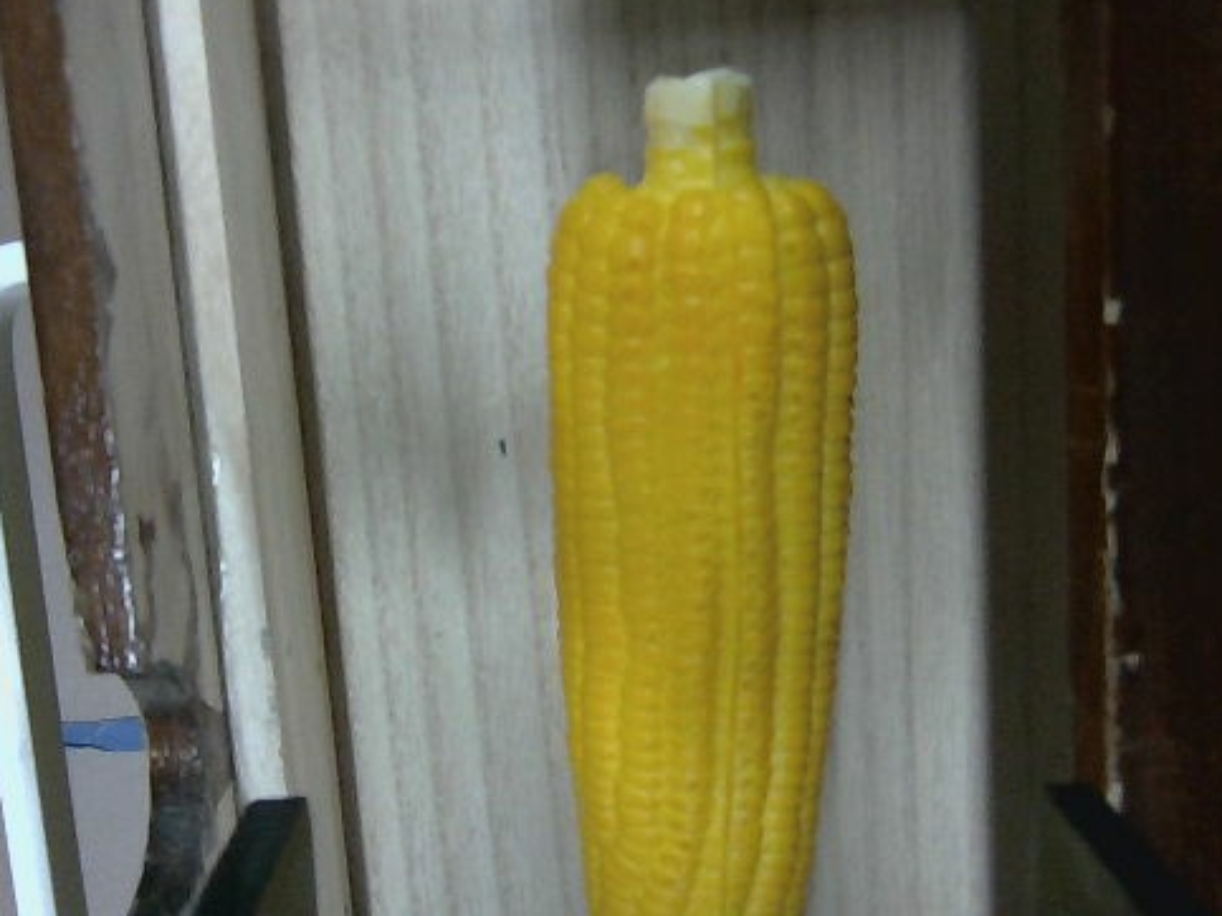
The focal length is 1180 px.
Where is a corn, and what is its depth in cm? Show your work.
Location: (702, 292)
Edge pixels: (557, 535), (846, 535)
Apparent size = 846 - 557 = 289 px
Physical size ~ 5.0 cm
Distance = focal length * physical size / apparent size = 1180 * 5.0 / 289 = 20.4 cm
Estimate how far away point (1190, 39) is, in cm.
18.5
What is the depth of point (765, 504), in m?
0.197
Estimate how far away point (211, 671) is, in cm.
21.7
